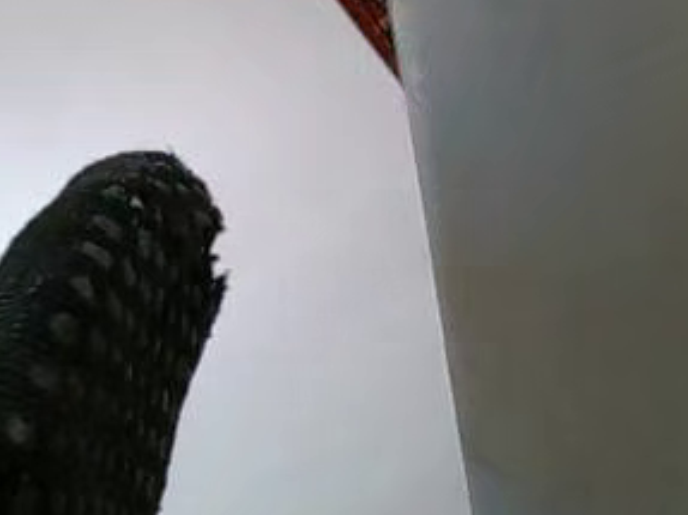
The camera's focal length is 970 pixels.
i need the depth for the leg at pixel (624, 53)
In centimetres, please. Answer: 6.7
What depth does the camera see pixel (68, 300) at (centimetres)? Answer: 7.1
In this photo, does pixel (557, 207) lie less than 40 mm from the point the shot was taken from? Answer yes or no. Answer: no
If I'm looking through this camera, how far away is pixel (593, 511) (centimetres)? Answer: 8.8
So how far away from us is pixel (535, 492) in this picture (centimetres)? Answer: 8.9
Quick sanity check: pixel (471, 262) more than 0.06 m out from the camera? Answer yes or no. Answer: yes
